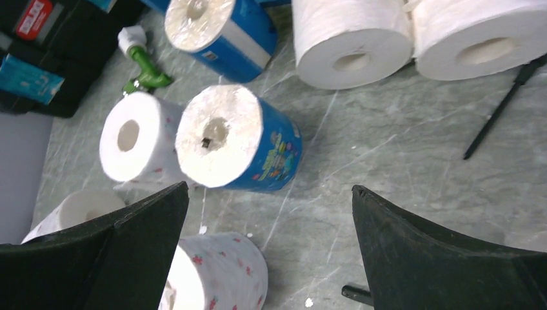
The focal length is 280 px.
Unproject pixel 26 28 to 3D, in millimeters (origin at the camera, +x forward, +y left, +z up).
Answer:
(463, 420, 208)

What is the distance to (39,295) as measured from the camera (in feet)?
0.198

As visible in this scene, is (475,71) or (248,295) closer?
(475,71)

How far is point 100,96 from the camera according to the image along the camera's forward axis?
1.922 ft

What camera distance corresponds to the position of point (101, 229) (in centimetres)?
8.3

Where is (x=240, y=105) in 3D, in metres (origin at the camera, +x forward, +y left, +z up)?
(0.275, 0.037, 0.047)

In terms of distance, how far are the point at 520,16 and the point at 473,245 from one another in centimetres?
20.0

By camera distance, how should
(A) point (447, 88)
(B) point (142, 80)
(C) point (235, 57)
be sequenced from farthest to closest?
(B) point (142, 80) > (C) point (235, 57) > (A) point (447, 88)

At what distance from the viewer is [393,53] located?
26.1cm

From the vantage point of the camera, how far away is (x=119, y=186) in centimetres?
50.3

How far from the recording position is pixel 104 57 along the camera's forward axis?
58.2 cm

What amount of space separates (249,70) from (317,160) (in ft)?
0.506

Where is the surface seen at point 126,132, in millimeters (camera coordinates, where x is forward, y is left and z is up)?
(339, 186, 26)

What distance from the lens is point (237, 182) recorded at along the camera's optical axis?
27.1 cm

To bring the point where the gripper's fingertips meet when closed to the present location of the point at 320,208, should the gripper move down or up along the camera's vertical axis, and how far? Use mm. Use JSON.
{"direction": "down", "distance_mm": 45}

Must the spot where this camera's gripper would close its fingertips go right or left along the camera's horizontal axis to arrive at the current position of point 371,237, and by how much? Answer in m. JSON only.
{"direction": "right", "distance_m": 0.044}

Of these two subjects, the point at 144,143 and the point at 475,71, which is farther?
the point at 144,143

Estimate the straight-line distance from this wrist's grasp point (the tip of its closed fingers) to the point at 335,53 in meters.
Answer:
0.166

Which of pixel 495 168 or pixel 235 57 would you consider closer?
pixel 495 168

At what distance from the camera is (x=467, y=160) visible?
26.6cm

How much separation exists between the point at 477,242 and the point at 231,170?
21.5 cm

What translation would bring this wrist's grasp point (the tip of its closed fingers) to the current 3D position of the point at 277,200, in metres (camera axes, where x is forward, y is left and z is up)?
(0.204, -0.004, -0.040)

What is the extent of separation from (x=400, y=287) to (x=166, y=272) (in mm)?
95

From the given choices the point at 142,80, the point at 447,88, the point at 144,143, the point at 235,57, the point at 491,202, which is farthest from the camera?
the point at 142,80

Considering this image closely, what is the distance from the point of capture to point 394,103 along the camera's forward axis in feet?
1.007

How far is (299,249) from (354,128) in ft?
0.510

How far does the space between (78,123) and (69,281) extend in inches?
26.55
